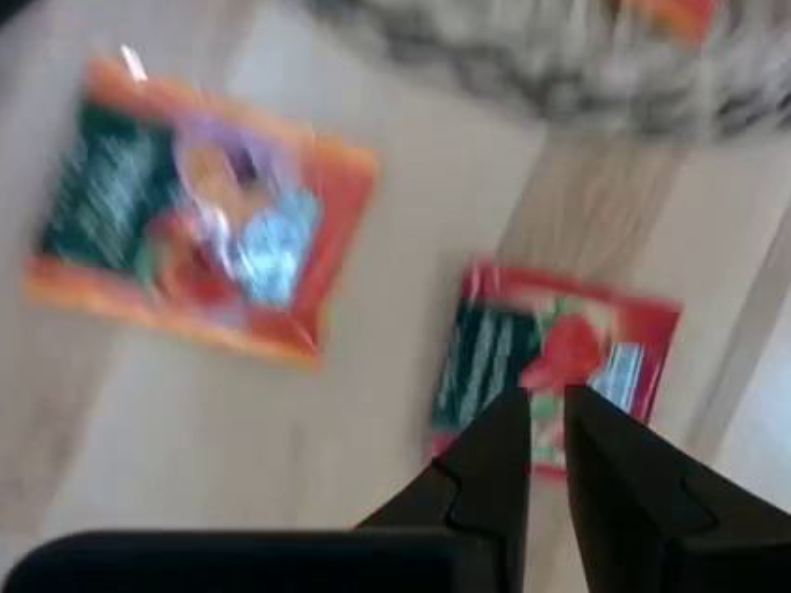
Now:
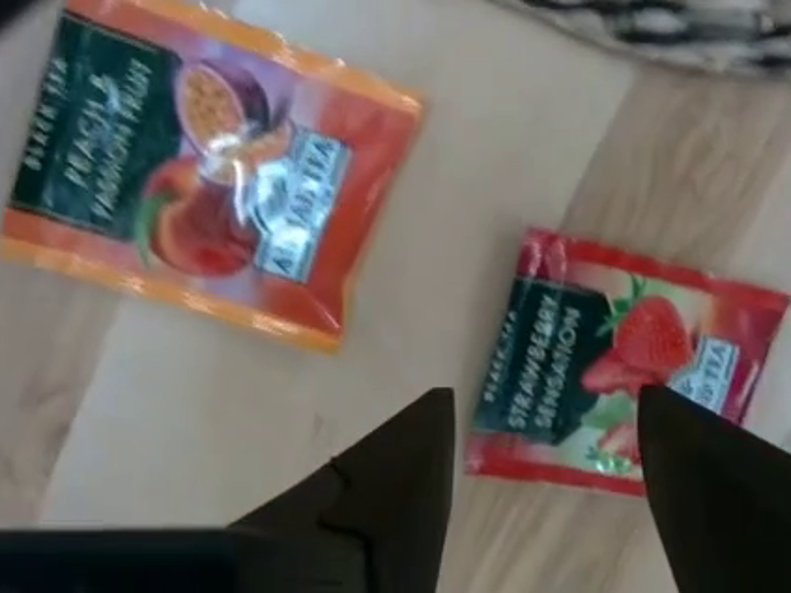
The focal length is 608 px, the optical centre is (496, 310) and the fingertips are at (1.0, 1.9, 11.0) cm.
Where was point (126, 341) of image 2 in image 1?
[131, 366]
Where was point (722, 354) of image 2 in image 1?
[630, 356]
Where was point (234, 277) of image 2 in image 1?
[227, 308]
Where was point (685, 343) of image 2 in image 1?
[600, 348]
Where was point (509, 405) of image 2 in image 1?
[459, 406]
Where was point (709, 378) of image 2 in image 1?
[620, 377]
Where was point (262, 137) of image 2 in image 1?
[250, 192]
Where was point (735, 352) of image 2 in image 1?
[640, 354]
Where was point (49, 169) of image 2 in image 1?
[69, 226]
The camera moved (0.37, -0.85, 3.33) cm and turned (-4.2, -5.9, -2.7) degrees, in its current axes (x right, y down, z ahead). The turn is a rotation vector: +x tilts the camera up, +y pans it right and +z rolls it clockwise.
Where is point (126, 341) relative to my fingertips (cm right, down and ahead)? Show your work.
Same point in image 1: (131, 366)
Lens distortion: small
With the camera's turn undone = (131, 366) rotated by (4.2, 5.9, 2.7) degrees = (211, 305)
Shift in x = 211 - 126 = 85 px
Pixels from centre = 211 - 496 = -285 px
Depth = (focal length × move right - pixels from centre × move ahead) / shift = (608 × 0.37 - (-285) × 3.33) / 85 = (224.96 - (-949.05)) / 85 = 1174.01 / 85 = 13.8 cm
Right of the camera = (x - centre x) × depth / focal length = (126 - 496) × 13.8 / 608 = -8.4 cm
Down from the camera = (y - centre y) × depth / focal length = (341 - 310) × 13.8 / 608 = 0.7 cm
Offset = (right, down, depth) - fingertips = (-8.4, 0.7, 13.8) - (1.0, 1.9, 11.0) = (-9.4, -1.2, 2.8) cm
Between the fingers? no
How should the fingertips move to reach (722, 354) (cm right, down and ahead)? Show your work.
Same point in image 1: (630, 356)
Lens distortion: small
With the camera's turn undone = (630, 356) rotated by (4.2, 5.9, 2.7) degrees = (696, 320)
Shift in y = 320 - 354 = -34 px
Pixels from centre = 320 - 310 = 10 px
Depth = (focal length × move down - pixels from centre × move ahead) / shift = (608 × (-0.85) - 10 × 3.33) / (-34) = (-516.8 - 33.3) / (-34) = -550.1 / (-34) = 16.2 cm
Right of the camera = (x - centre x) × depth / focal length = (722 - 496) × 16.2 / 608 = 6.0 cm
Down from the camera = (y - centre y) × depth / focal length = (354 - 310) × 16.2 / 608 = 1.2 cm
Offset = (right, down, depth) - fingertips = (6.0, 1.2, 16.2) - (1.0, 1.9, 11.0) = (5.0, -0.7, 5.2) cm
Between the fingers? no
